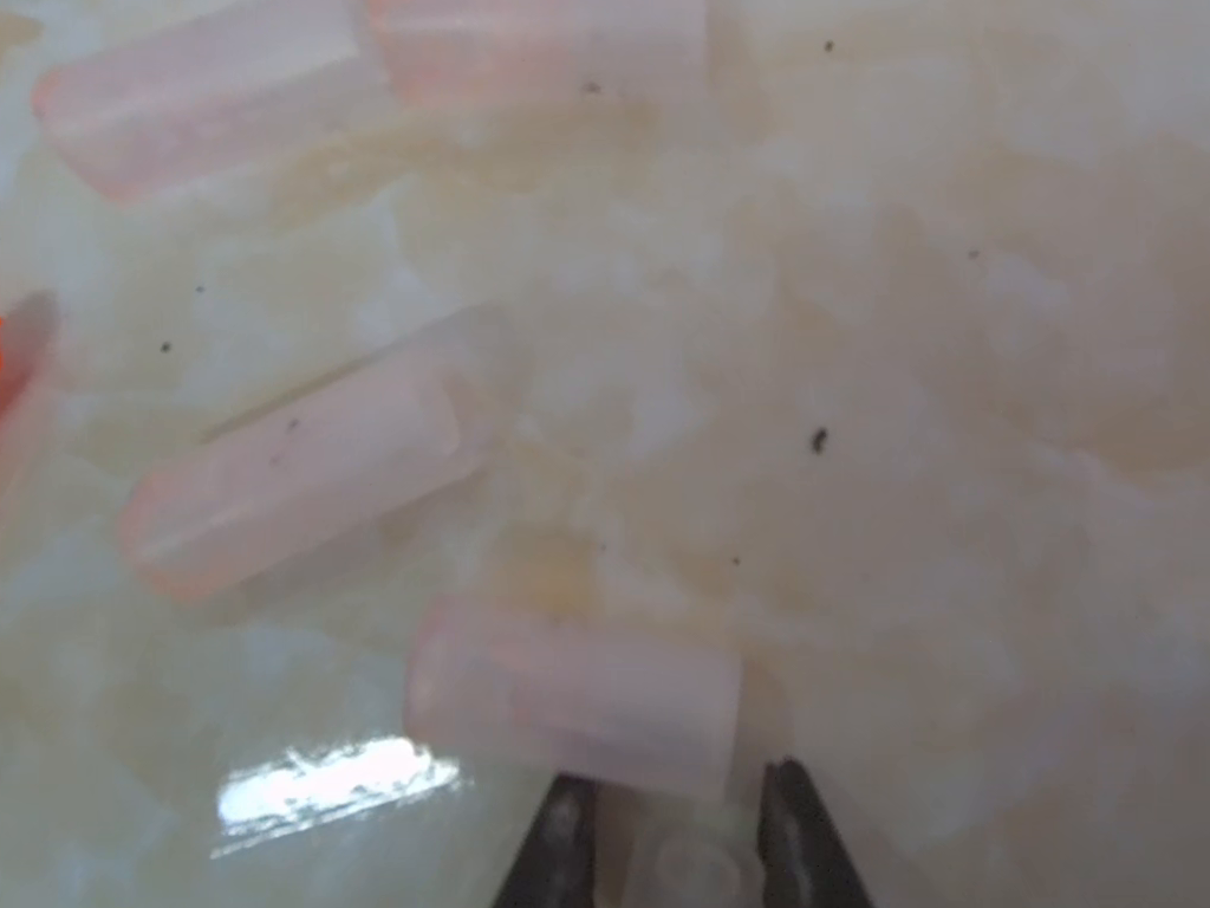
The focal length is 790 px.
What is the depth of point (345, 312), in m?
0.10
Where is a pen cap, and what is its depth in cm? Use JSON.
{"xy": [599, 700], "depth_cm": 9.6}
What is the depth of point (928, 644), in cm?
9.6
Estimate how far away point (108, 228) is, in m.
0.10
